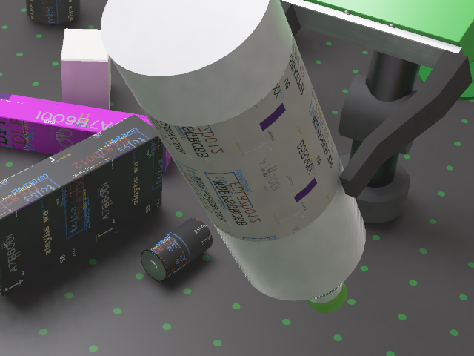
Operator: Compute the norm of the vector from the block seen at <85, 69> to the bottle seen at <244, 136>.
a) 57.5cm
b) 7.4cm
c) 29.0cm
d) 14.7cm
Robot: a)
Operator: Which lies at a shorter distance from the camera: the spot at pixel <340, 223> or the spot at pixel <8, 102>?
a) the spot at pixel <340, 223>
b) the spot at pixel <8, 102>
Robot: a)
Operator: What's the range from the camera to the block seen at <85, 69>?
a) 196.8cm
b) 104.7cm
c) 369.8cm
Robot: b)
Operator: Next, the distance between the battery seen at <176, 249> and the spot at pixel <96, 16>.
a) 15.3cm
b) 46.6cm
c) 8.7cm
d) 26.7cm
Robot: b)
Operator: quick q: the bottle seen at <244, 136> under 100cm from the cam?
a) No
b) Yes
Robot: b)
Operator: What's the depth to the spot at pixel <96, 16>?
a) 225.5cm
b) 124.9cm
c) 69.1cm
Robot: b)
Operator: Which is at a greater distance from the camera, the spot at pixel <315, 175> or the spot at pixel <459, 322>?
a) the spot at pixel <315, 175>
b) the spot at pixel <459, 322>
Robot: b)
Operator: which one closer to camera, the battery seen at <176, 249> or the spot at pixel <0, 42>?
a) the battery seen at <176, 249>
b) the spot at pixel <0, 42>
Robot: a)
